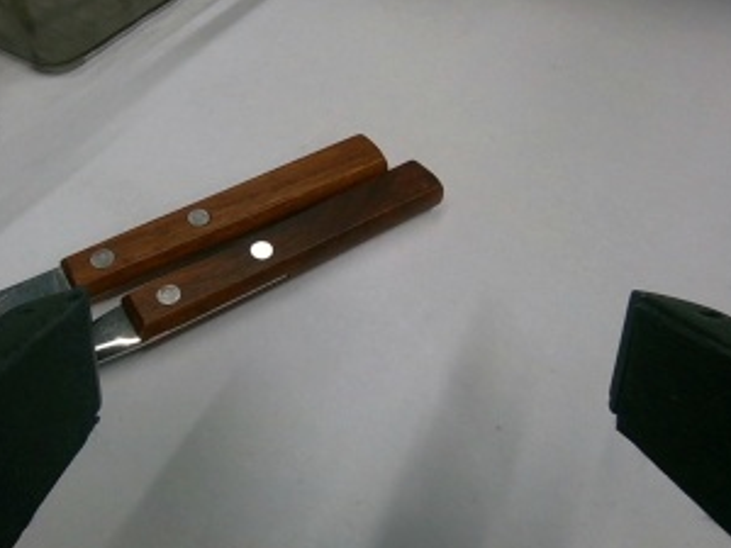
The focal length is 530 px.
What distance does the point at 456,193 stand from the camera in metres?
0.177

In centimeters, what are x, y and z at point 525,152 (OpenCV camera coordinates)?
(5.6, -4.4, 19.6)

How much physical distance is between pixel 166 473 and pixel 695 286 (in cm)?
16.0

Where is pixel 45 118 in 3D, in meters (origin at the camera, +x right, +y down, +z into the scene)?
(-0.107, -0.052, 0.165)

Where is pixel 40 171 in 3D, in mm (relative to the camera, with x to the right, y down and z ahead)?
(-100, -32, 152)

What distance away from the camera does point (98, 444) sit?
0.363 feet

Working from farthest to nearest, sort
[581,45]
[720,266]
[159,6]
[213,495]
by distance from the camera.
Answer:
[581,45]
[159,6]
[720,266]
[213,495]

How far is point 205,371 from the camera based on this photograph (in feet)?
0.412

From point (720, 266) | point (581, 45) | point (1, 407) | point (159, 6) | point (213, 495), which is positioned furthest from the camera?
point (581, 45)

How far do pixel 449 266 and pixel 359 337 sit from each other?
3.7cm

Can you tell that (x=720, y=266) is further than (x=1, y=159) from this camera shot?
Yes

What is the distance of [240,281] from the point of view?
0.132 metres

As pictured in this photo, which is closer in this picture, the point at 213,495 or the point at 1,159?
the point at 213,495

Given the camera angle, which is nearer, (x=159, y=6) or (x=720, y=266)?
(x=720, y=266)

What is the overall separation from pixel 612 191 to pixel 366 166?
0.089 meters

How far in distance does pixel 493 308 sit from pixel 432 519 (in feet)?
0.199

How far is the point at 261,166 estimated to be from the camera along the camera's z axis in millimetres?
169

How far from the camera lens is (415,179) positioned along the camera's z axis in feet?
0.538

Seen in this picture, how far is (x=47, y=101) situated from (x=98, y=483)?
13.3cm

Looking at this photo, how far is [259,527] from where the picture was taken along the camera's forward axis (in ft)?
0.354

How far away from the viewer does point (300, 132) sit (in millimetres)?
182

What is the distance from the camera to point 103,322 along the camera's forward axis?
0.400ft

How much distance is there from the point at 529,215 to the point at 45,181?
5.99 inches
